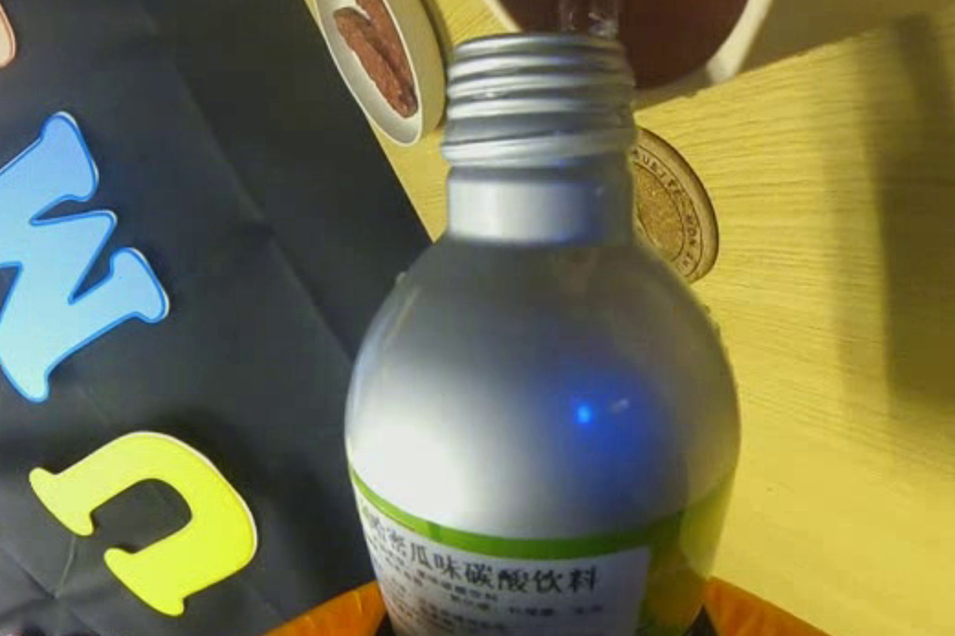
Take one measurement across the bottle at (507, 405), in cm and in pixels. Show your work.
Actual size ≈ 5.9 cm
Opposite edges: (354, 370), (736, 458)
Size in pixels = √((736 − 354)² + (458 − 370)²) = 392 px
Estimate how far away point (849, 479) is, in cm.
28.2
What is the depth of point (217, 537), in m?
0.679
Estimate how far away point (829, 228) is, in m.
0.201
